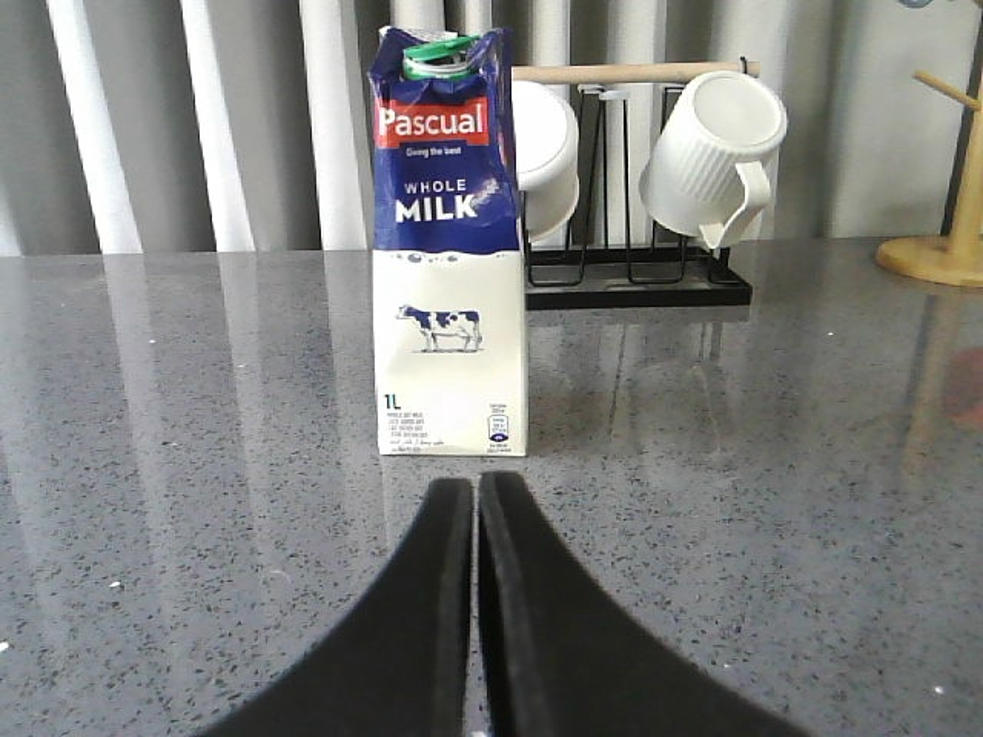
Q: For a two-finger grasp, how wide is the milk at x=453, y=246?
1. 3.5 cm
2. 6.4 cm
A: 2. 6.4 cm
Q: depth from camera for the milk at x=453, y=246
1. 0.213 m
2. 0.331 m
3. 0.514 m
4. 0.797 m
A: 2. 0.331 m
